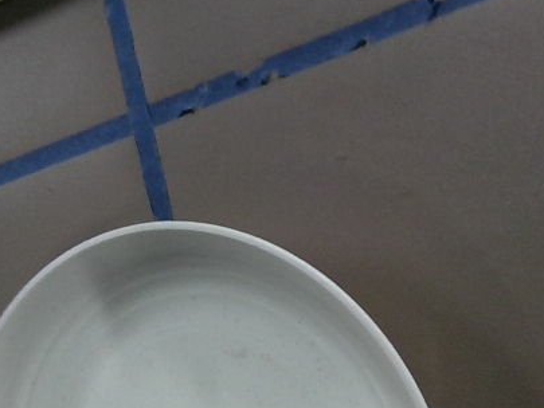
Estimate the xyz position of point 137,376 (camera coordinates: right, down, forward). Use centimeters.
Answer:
(-5.5, 7.1, 25.7)

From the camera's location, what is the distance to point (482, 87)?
21.2 cm

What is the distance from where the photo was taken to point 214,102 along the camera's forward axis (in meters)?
0.25

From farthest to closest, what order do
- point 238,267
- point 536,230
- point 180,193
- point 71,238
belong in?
point 71,238, point 180,193, point 238,267, point 536,230

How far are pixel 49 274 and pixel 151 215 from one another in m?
0.04

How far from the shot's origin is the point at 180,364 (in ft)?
0.82

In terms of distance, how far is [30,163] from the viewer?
11.41 inches

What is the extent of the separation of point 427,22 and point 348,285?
0.326 ft

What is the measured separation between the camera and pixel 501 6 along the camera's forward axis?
211mm

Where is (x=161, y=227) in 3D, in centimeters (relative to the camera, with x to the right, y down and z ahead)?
(-4.0, 0.9, 23.0)

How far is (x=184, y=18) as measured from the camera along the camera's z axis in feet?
0.86

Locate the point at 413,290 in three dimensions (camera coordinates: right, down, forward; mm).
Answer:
(50, 31, 218)

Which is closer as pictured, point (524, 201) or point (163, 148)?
point (524, 201)

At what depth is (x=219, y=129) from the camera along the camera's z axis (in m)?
0.25

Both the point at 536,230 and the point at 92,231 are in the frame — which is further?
the point at 92,231

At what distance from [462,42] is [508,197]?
5.7 cm

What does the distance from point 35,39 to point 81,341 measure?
13.7 centimetres

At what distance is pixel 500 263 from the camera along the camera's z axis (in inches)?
8.13

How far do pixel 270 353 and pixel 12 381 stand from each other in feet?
0.37

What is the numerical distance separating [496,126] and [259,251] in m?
0.09

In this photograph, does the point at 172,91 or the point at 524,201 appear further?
the point at 172,91

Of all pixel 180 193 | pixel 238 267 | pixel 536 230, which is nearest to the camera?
pixel 536 230

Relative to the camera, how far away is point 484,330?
20.7 centimetres
